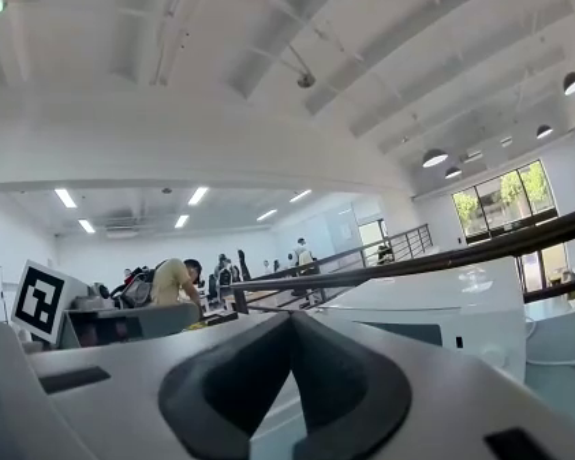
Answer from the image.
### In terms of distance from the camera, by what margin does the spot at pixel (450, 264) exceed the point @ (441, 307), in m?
0.34

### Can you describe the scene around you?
I'm looking past my dark gripper fingers into a large, bright room with white walls and a high white ceiling with lights. Several people are in the background, including one in a tan shirt leaning forward. There is a dark metal railing across the middle and right, and a window with greenery outside on the right.

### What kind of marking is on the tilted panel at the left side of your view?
It has a black and white square pattern, like a fiducial marker.

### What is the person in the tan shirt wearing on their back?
A backpack.

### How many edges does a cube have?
A cube has 12 edges.

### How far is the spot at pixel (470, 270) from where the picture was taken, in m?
0.42

